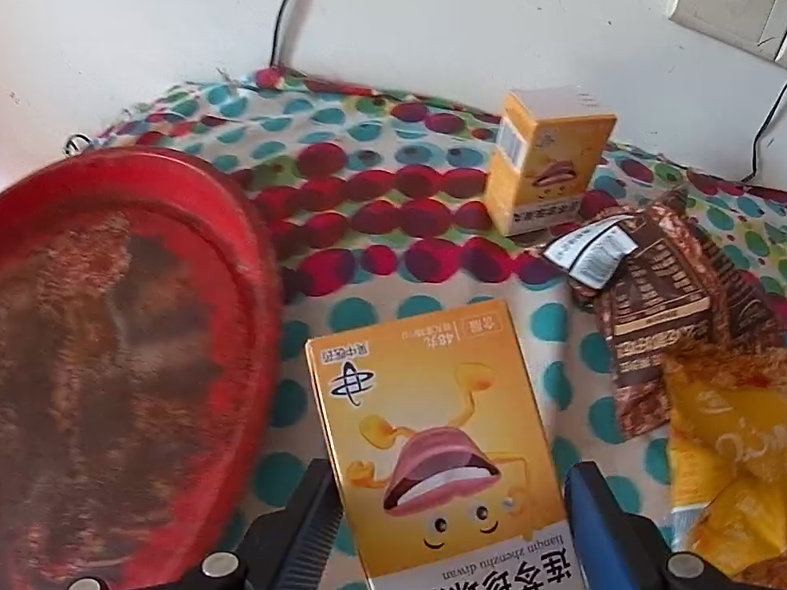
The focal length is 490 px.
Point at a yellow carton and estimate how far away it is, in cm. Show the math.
Position in the image: (427, 407)
Endpoints: (346, 511), (549, 453)
Span in the image = √((549 - 346)² + (511 - 453)²) = 211 px
Real span ≈ 5.0 cm
Depth = focal length × real span / span in the image = 490 × 5.0 / 211 = 11.6 cm
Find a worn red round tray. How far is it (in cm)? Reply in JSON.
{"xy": [72, 379], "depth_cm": 21.0}
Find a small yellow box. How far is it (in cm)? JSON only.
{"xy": [551, 138], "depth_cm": 22.4}
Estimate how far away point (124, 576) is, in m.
0.163
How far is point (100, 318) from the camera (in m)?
0.231
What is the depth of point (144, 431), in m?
0.201
